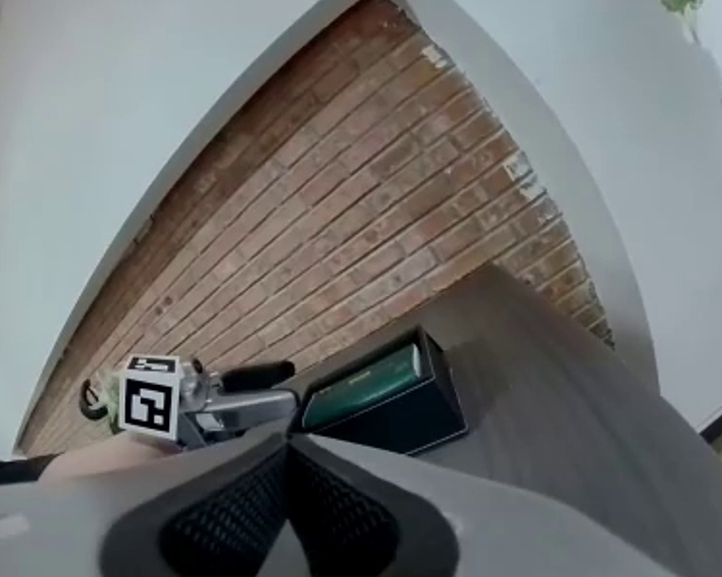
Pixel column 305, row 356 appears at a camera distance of 81 centimetres.
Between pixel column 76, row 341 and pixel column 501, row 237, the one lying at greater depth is pixel column 76, row 341.
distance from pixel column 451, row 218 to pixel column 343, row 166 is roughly 27 centimetres
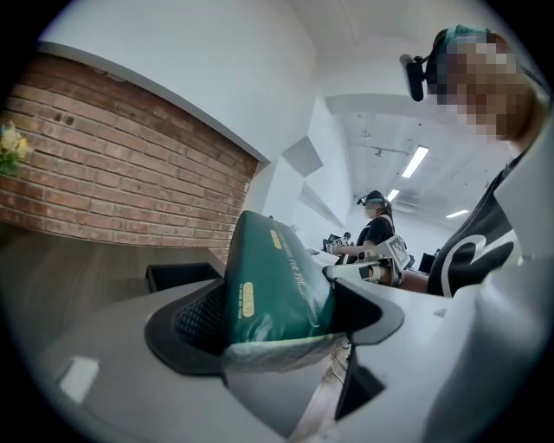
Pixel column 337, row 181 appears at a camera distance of 219 centimetres.
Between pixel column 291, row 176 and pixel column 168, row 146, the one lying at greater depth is pixel column 291, row 176.
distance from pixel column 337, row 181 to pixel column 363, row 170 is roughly 172 centimetres
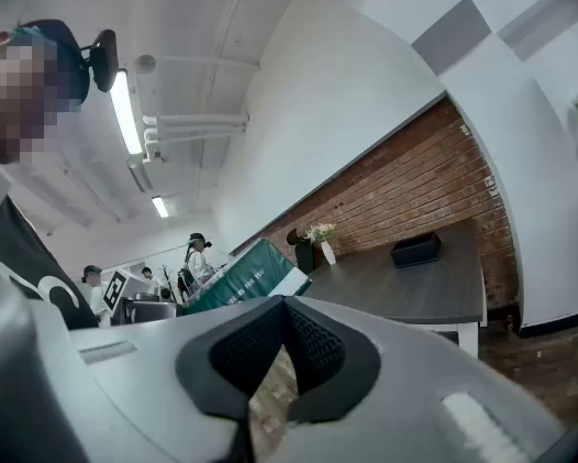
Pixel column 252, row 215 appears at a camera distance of 256 centimetres.
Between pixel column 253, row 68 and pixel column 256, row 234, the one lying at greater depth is pixel column 256, row 234.
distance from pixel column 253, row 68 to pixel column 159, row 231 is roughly 438 centimetres
